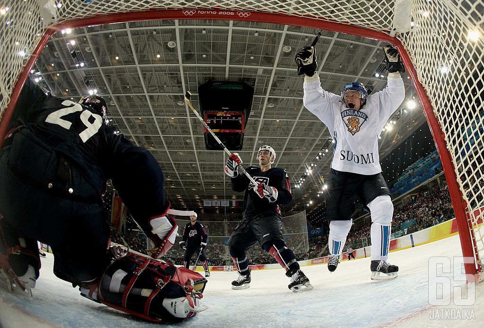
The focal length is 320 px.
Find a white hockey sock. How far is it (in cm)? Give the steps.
Location: (380, 241)
Edge pixels: (379, 259), (381, 224)
Size in the image = sqrt((381 - 379)^2 + (259 - 224)^2) = 35 px
True size ≈ 32.5 cm
Depth = focal length * true size / size in the image = 320 * 32.5 / 35 = 297.1 cm
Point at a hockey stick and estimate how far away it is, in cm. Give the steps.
Location: (216, 137)
Edge pixels: (185, 94), (255, 185)
Size in the image = sqrt((255 - 185)^2 + (185 - 94)^2) = 115 px
True size ≈ 128.3 cm
Depth = focal length * true size / size in the image = 320 * 128.3 / 115 = 357.0 cm
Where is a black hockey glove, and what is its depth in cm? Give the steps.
Location: (306, 61)
Edge pixels: (306, 46), (307, 75)
Size in the image = sqrt((307 - 306)^2 + (75 - 46)^2) = 29 px
True size ≈ 30.3 cm
Depth = focal length * true size / size in the image = 320 * 30.3 / 29 = 334.3 cm
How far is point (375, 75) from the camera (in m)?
3.435
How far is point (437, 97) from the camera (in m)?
3.036
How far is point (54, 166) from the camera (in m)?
1.884
